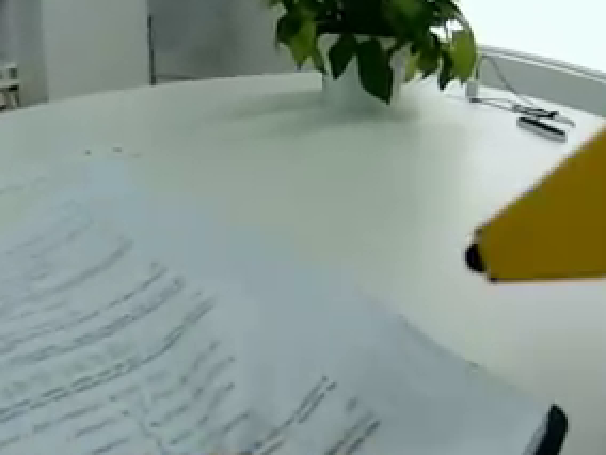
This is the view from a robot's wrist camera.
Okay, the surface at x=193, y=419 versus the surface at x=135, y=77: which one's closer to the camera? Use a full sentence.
Of the surface at x=193, y=419 and the surface at x=135, y=77, the one in front from the camera's view is the surface at x=193, y=419.
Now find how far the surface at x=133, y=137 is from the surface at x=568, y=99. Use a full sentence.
Measured point to point, the surface at x=568, y=99 and the surface at x=133, y=137 are 2062 millimetres apart.
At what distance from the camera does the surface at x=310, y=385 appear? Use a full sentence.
Seen from the camera, the surface at x=310, y=385 lies at a depth of 148 millimetres.
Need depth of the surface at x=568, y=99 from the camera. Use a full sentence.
Looking through the camera, the surface at x=568, y=99 is about 1833 millimetres away.
